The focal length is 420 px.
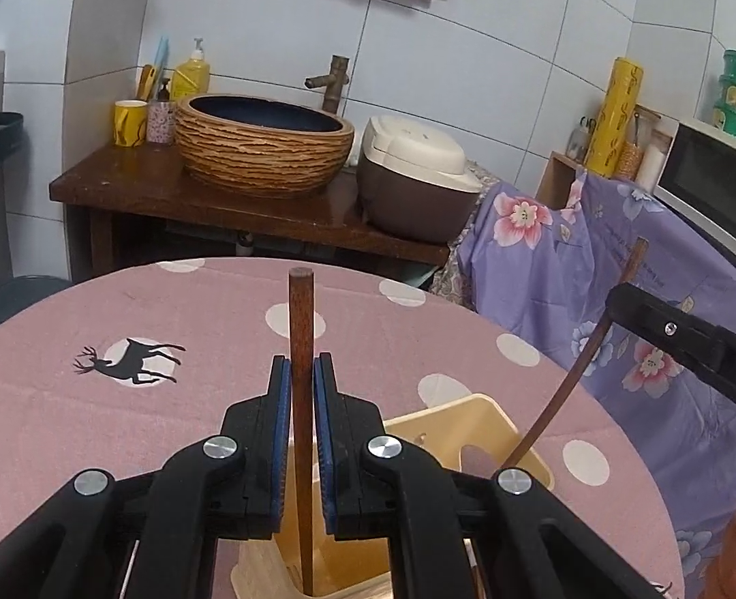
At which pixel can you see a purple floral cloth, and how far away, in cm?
(608, 266), 95.4 cm

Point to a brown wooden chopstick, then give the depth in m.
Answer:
(301, 321), 0.114 m

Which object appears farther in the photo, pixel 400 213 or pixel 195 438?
pixel 400 213

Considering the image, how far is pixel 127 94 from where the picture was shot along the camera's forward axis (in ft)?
2.83

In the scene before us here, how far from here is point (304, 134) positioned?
68.9 centimetres

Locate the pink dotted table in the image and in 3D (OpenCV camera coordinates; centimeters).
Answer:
(28, 415), at (-28.1, 10.9, 26.0)

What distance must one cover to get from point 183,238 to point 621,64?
1299mm

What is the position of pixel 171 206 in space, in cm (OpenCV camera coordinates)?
(-34.5, -16.2, 66.8)

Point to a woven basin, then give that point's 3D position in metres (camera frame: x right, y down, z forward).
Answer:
(264, 143), at (-0.175, -0.268, 0.669)

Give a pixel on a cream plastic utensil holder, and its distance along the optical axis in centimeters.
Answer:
[465, 430], 23.0 centimeters

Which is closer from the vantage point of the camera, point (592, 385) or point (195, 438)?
point (195, 438)

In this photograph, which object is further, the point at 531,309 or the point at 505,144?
the point at 505,144

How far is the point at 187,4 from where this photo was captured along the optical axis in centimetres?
81.2

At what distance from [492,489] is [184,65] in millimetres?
1101

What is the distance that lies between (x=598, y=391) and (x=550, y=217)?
0.41 m

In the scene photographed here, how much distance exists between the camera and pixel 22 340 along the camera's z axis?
12.38 inches

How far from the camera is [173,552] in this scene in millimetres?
48

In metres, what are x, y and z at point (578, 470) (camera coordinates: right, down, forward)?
(0.243, 0.194, 0.403)

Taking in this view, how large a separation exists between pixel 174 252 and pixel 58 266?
289 mm

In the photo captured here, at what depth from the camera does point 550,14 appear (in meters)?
0.97

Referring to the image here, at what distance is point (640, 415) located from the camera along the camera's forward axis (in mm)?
722

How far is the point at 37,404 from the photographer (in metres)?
0.27
